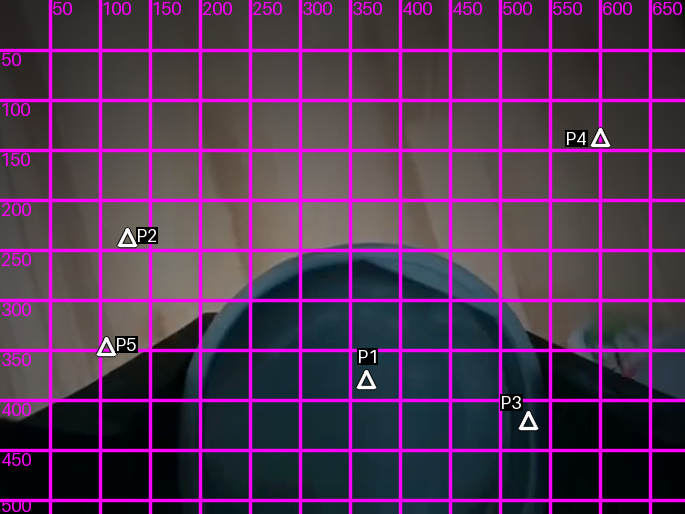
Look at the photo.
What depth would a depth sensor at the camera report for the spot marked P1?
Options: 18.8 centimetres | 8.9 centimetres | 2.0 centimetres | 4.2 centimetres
8.9 centimetres
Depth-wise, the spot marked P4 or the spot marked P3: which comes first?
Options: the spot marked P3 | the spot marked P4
the spot marked P3
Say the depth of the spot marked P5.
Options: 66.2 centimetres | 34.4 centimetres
34.4 centimetres
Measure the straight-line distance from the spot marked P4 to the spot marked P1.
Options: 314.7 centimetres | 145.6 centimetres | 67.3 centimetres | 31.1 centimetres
31.1 centimetres
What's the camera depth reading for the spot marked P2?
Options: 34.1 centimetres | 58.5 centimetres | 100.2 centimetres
34.1 centimetres
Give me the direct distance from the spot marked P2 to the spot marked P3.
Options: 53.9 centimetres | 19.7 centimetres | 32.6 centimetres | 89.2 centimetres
32.6 centimetres
